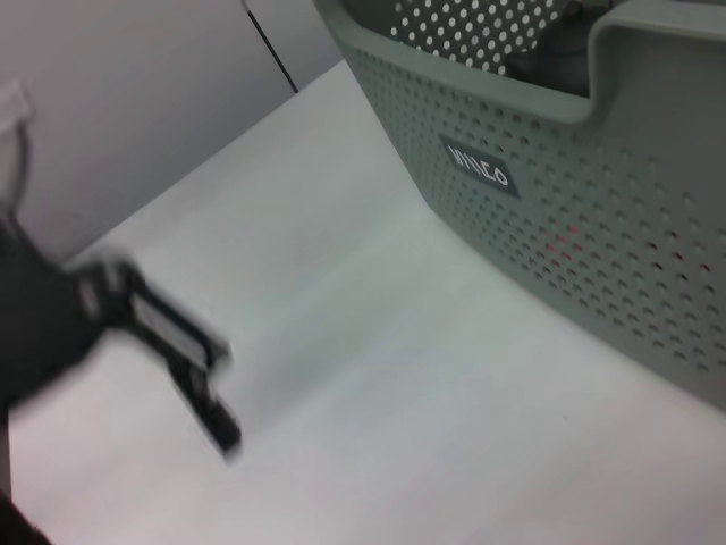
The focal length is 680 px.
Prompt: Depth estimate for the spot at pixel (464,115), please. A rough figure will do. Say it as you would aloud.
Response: twenty-nine centimetres

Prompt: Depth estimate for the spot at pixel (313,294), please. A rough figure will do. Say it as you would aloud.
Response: forty-eight centimetres

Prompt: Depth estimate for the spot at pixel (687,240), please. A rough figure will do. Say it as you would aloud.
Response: twenty-two centimetres

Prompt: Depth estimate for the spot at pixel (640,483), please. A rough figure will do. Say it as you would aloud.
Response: twenty-nine centimetres

